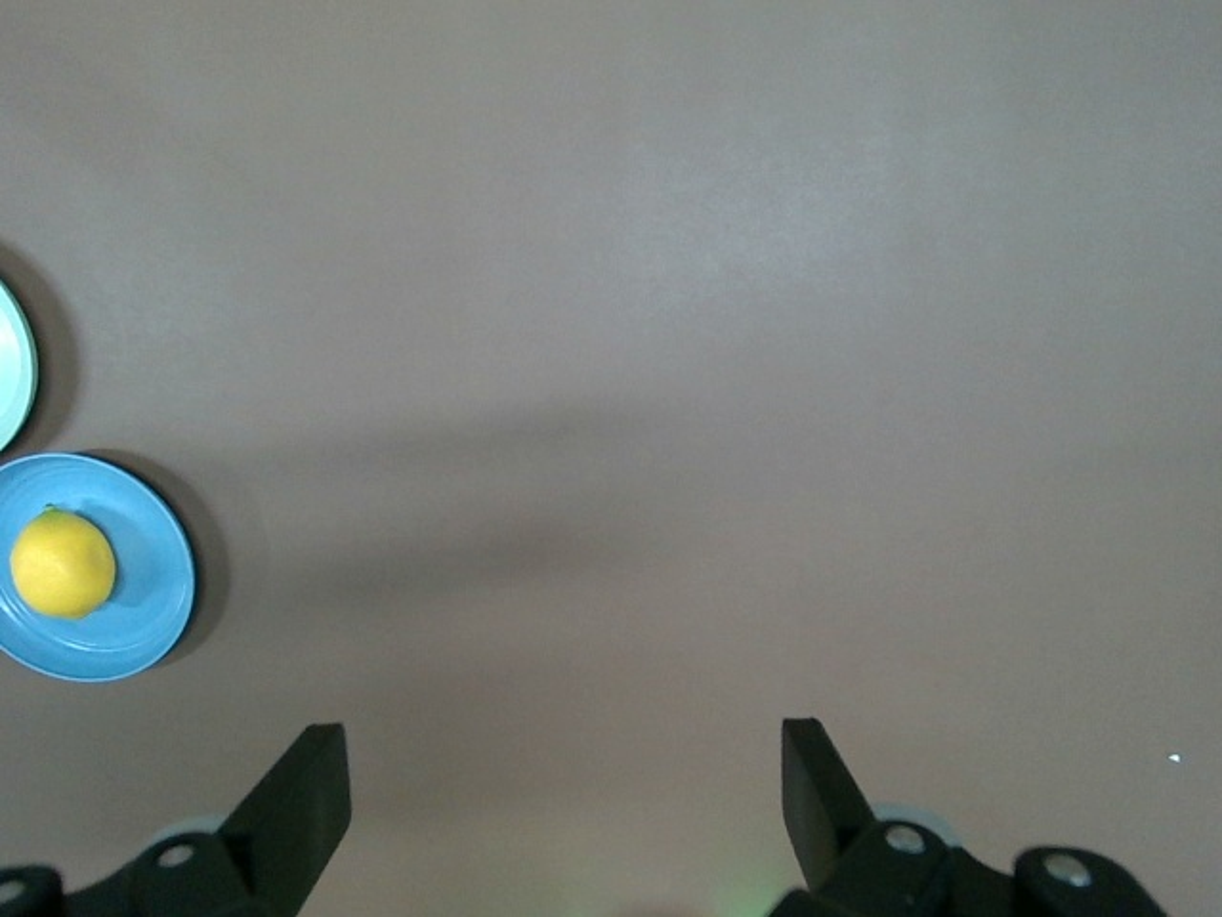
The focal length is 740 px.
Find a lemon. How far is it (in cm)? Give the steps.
Pixel: (62, 562)
Endpoints: (25, 529), (100, 605)
Apparent size = sqrt((100 - 25)^2 + (605 - 529)^2) = 107 px
Physical size ≈ 8.0 cm
Depth = focal length * physical size / apparent size = 740 * 8.0 / 107 = 55.3 cm
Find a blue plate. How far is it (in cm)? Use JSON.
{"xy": [111, 644], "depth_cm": 63.5}
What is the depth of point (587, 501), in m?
0.606
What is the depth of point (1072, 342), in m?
0.568
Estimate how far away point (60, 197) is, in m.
0.568
